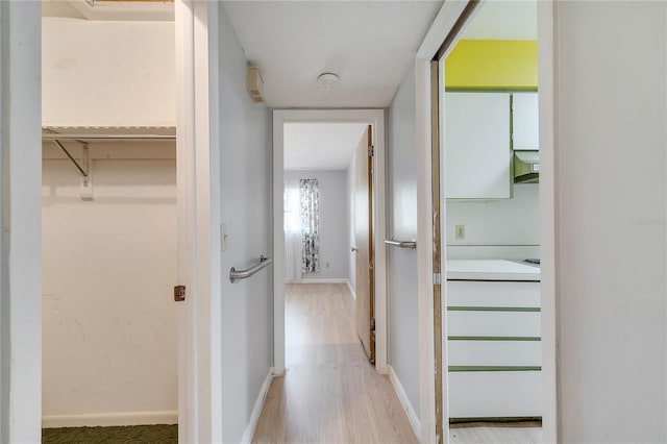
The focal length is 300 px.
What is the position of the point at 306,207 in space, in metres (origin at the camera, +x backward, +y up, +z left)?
(-5.90, 0.28, 0.52)

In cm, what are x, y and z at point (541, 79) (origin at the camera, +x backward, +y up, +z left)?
(-70, 33, -49)

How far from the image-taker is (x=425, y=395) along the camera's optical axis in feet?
4.83

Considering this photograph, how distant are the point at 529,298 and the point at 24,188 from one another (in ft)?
6.42

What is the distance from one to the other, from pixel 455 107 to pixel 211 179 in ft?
5.14

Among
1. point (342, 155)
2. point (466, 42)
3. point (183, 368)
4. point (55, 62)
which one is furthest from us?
point (342, 155)

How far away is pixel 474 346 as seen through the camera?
1626mm

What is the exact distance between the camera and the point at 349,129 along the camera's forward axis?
137 inches

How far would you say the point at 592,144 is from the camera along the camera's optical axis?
0.59 metres

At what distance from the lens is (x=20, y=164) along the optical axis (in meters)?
0.40

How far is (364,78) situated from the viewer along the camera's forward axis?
183 centimetres

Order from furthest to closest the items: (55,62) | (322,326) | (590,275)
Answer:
(322,326), (55,62), (590,275)

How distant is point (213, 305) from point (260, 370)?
104 centimetres

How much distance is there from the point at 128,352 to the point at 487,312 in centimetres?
196

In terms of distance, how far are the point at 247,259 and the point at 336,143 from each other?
277 centimetres

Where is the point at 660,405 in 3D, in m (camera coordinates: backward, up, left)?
(-0.48, -0.30, -0.53)

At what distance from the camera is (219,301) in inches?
43.9

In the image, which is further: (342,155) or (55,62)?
(342,155)

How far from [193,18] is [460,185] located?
162 centimetres

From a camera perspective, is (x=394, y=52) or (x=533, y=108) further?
(x=533, y=108)

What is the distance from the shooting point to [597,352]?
0.58m

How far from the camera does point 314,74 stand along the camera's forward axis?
178cm

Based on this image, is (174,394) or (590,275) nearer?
(590,275)
